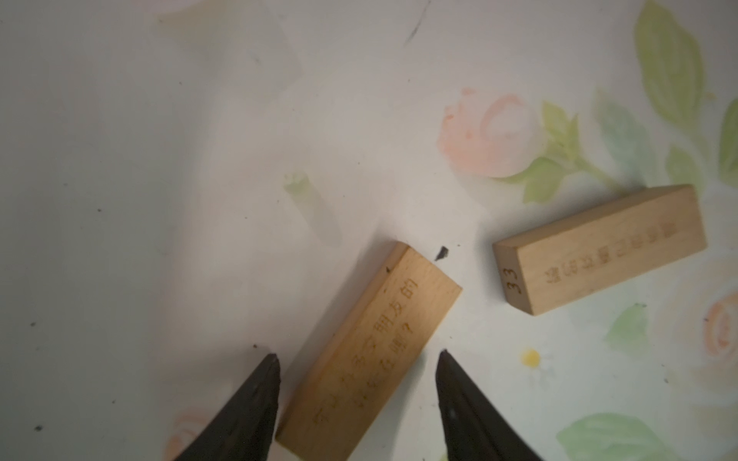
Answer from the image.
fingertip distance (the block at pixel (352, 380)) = 0.008 m
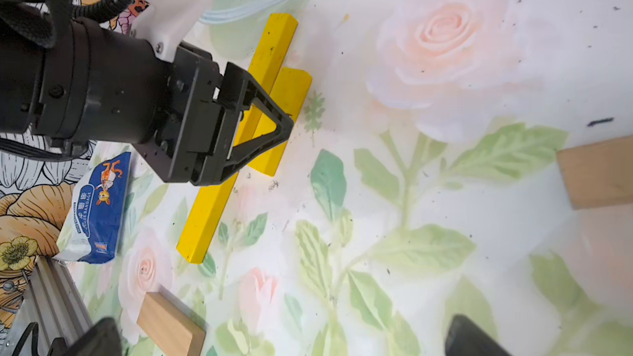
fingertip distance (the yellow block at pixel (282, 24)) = 0.279 m
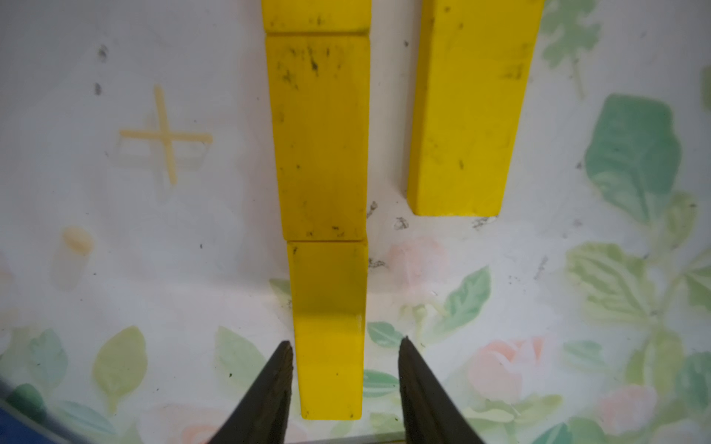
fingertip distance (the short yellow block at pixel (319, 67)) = 0.093 m
